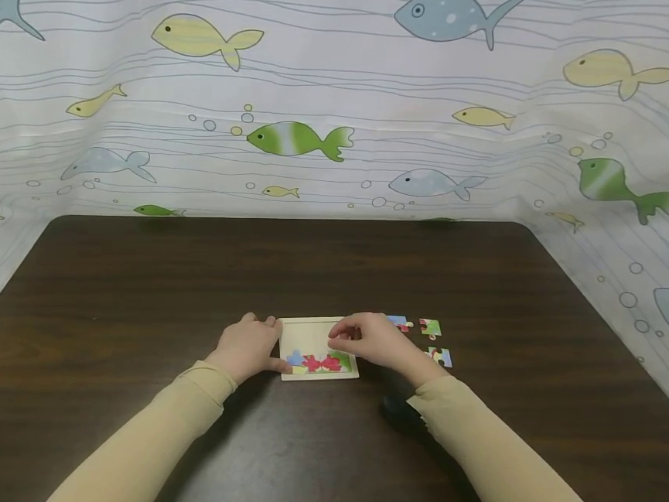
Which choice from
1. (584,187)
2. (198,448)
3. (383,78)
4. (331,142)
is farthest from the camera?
(584,187)

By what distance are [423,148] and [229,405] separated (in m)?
0.535

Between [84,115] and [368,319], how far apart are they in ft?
1.683

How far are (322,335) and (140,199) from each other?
45.0 centimetres

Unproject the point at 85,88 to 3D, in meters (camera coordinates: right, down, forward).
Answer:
(-0.339, -0.248, 0.439)

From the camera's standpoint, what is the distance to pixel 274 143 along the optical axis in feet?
1.923

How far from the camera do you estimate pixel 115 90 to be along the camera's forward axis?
0.473 metres

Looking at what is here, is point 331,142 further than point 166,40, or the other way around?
point 331,142

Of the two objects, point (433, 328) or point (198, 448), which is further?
point (433, 328)

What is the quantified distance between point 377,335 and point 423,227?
43.4cm

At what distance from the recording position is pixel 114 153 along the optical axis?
1.850ft

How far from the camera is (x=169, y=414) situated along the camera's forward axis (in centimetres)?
35.2

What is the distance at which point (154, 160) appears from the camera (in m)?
0.587

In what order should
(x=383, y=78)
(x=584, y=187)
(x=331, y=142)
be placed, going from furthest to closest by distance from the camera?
(x=584, y=187), (x=331, y=142), (x=383, y=78)

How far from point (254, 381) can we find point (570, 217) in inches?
26.15

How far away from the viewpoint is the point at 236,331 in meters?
0.454

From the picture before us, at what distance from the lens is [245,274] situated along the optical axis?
0.632 m

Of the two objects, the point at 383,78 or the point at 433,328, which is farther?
the point at 433,328

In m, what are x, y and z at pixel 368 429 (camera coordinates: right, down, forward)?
(0.041, 0.250, 0.474)

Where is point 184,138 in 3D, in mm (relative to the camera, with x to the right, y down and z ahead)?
(-247, -207, 556)

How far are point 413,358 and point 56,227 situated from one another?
693 millimetres

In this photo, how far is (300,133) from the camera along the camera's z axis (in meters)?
0.579

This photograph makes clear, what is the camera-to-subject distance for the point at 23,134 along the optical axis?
0.441 m
